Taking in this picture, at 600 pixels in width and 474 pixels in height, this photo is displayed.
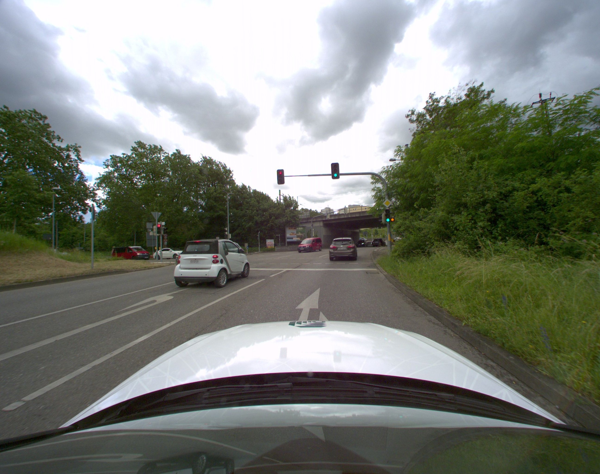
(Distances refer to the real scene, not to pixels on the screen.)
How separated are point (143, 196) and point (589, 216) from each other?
4382 centimetres

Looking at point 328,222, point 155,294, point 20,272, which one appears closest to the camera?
point 155,294

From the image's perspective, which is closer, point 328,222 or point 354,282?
point 354,282

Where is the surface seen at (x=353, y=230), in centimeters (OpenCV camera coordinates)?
(1341, -129, 6080)

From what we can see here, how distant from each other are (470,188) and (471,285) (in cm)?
480

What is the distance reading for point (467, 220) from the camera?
24.3 ft

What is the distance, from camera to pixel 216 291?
648 centimetres

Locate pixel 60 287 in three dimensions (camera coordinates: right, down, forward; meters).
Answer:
(-8.10, 1.69, 7.46)

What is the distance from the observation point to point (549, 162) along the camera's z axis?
7.07 meters

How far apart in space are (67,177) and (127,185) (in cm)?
645

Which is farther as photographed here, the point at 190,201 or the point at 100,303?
the point at 190,201

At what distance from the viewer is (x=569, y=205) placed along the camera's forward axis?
537cm

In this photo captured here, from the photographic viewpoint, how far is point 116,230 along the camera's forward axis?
134 feet

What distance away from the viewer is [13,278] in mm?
8035

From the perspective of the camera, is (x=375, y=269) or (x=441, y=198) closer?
(x=441, y=198)

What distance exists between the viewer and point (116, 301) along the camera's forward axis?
5.57 meters

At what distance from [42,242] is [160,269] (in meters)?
6.18

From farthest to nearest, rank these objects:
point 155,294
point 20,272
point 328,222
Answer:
point 328,222, point 20,272, point 155,294

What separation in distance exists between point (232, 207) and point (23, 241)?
35.4 m

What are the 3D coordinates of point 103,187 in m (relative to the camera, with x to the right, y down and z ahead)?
(-32.97, -7.73, 36.81)

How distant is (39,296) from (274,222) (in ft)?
109

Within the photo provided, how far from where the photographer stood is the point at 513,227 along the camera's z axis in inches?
297

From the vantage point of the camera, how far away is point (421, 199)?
11.8 metres
